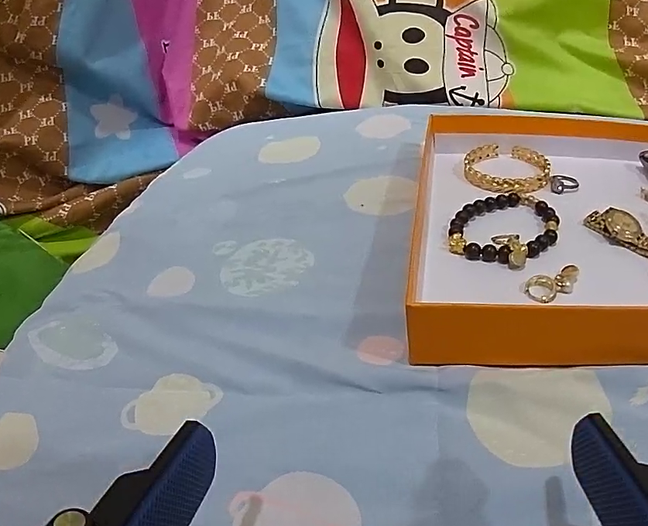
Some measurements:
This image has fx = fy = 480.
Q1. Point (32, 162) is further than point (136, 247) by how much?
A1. ~17.6 centimetres

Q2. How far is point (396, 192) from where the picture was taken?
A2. ~29.6 centimetres

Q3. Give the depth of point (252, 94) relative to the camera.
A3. ~50.6 centimetres

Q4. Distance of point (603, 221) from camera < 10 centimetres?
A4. No

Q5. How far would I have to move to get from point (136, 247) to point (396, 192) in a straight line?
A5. ~17.2 centimetres

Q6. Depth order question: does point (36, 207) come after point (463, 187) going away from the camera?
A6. Yes

